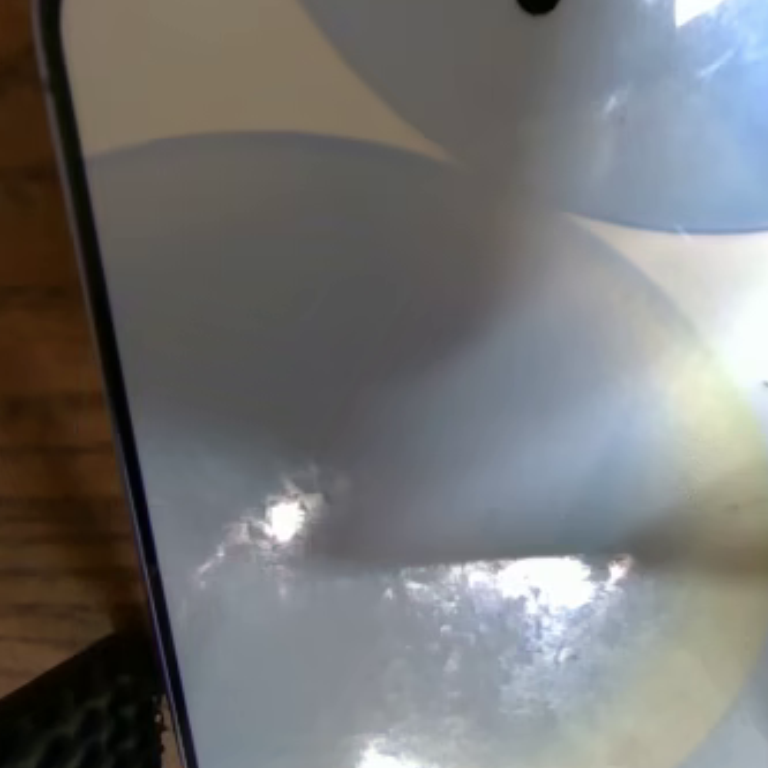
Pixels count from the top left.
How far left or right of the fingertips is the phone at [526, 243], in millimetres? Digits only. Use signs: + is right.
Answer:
8
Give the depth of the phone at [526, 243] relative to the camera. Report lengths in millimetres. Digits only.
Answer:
61
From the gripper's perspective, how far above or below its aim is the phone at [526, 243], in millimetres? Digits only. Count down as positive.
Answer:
-57
